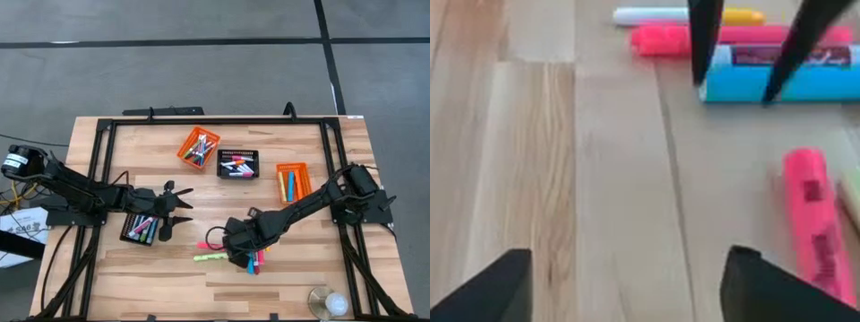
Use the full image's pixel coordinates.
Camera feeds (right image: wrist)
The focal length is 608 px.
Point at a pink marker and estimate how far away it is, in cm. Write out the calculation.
Pixel: (815, 223)
Edge pixels: (792, 234), (839, 225)
Size in pixels = sqrt((839 - 792)^2 + (234 - 225)^2) = 48 px
Actual size ≈ 1.8 cm
Distance from the camera = focal length * actual size / size in pixels = 608 * 1.8 / 48 = 22.8 cm
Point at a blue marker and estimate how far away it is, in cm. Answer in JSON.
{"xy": [815, 79], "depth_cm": 30.0}
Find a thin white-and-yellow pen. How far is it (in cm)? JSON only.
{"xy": [649, 15], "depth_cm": 35.5}
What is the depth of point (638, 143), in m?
0.289
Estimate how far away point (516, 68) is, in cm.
32.8
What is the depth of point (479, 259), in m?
0.241
